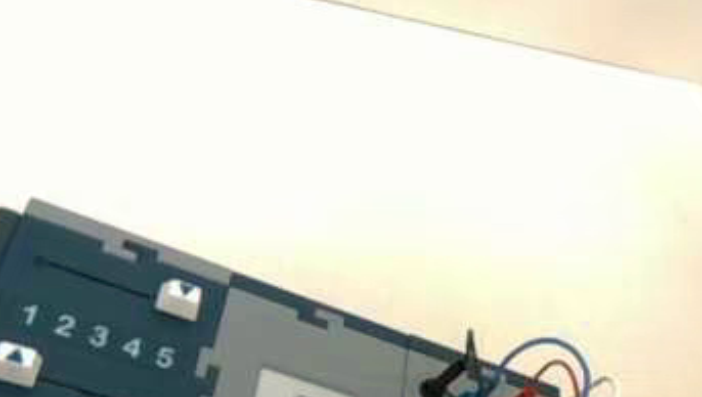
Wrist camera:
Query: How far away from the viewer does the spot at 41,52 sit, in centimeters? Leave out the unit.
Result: 59.6
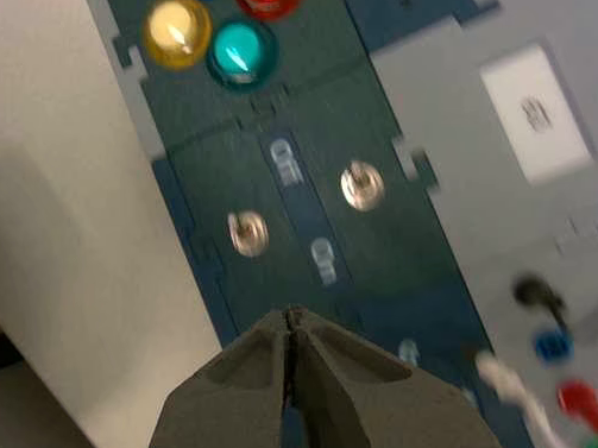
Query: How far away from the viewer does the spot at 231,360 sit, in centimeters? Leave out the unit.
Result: 9.7
